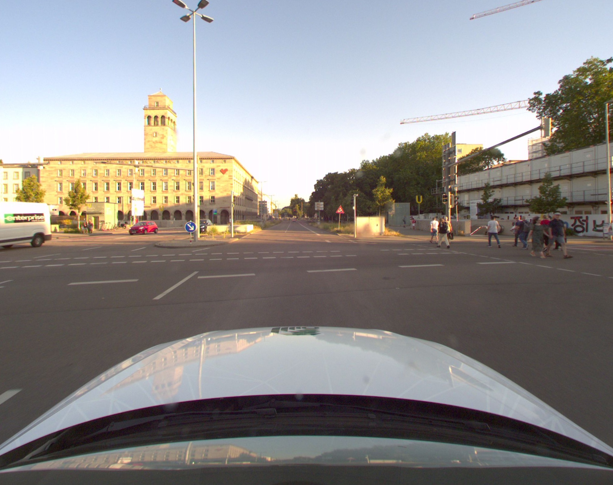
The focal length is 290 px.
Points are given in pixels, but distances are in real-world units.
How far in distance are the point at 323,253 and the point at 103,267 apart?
8.82 metres

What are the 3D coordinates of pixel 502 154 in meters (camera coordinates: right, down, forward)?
(50.79, -22.83, 77.94)

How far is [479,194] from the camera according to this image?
154 feet

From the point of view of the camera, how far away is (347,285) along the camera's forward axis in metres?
7.01

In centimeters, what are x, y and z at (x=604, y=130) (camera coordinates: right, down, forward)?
(3797, -1425, 3865)

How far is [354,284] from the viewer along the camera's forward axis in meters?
7.08

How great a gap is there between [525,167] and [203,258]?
42230 millimetres

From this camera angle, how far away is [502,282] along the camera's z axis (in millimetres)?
7336

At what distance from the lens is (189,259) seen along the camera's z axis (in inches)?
458

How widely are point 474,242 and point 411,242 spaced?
4.55m

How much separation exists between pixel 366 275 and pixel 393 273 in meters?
0.86

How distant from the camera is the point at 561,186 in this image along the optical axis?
33.4 m

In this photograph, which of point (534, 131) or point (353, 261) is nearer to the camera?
point (353, 261)

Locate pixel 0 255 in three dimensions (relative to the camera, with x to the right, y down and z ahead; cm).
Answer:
(-1594, 68, 1457)

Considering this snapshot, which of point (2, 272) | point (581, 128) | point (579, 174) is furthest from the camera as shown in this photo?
point (581, 128)

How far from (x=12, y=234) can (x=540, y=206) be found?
43286 millimetres

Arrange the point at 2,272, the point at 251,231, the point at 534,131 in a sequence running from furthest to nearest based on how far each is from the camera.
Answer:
the point at 251,231 > the point at 534,131 > the point at 2,272

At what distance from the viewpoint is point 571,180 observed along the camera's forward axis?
3209cm

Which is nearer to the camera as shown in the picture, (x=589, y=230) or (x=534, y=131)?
(x=534, y=131)

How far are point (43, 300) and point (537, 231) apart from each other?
16137 mm

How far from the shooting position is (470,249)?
16.0 m

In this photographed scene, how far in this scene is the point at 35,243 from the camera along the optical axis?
17.0 metres

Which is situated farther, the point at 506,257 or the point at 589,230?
the point at 589,230
